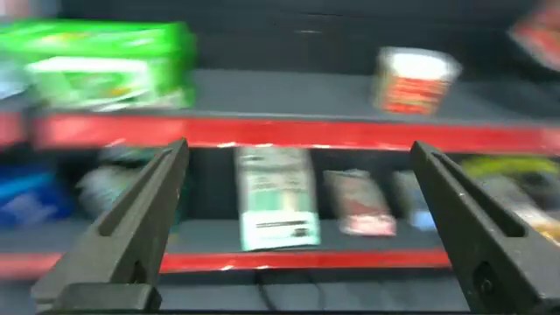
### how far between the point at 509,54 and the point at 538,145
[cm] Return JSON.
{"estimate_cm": 34.5}

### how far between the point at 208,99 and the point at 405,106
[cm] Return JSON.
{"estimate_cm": 30.2}

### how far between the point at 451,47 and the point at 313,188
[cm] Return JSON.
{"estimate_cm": 49.6}

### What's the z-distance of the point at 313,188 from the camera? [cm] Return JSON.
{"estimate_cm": 84.9}

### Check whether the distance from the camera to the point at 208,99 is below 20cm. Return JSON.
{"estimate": false}

